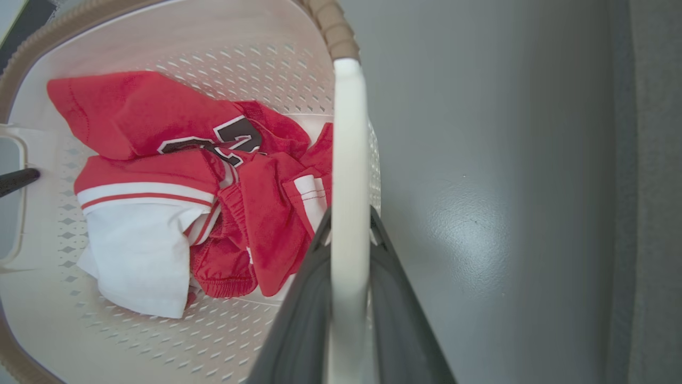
The camera sees the point at (157, 167) at a depth of 205 millimetres.
Of the two, the point at (170, 56) and the point at (544, 222), the one nearest the camera is the point at (170, 56).
From the point at (569, 159) to the point at (486, 45) it is 121 millimetres.
The depth of the point at (569, 159) is 207 millimetres.
The distance between the lens and the point at (486, 45) is 230 millimetres.
